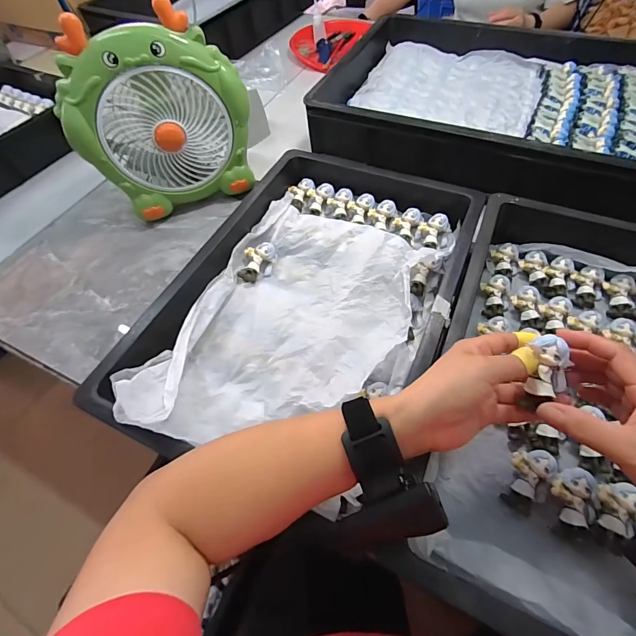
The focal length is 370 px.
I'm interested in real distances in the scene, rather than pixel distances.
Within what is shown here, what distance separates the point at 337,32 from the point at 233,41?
27.9cm

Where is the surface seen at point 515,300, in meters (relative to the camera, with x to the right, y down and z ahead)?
(0.255, -0.024, 0.457)

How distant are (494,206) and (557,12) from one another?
852 millimetres

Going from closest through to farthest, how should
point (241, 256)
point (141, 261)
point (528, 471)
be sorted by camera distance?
1. point (528, 471)
2. point (241, 256)
3. point (141, 261)

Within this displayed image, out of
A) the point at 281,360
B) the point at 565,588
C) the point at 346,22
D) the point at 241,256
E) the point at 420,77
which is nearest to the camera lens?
the point at 565,588

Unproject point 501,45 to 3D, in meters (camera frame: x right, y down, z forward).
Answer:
(0.365, -0.544, 0.657)

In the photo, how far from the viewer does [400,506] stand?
11.11 inches

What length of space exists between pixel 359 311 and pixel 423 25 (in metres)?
0.673

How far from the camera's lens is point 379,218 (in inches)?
20.41

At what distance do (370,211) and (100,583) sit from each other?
0.470 meters

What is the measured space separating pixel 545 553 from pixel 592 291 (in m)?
0.304

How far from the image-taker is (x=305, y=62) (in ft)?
2.845

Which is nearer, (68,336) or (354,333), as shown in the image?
(354,333)

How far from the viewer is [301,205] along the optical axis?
1.815 feet

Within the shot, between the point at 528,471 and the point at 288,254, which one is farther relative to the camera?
the point at 288,254

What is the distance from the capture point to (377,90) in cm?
67.4

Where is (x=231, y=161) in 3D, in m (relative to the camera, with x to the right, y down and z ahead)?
(-0.139, -0.257, 0.579)

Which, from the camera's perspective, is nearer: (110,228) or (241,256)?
(241,256)

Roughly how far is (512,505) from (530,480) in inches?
1.11

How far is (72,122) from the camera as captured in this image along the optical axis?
476 mm

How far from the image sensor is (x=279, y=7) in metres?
0.906

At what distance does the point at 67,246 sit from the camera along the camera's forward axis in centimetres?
60.5

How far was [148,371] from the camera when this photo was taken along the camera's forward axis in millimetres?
393
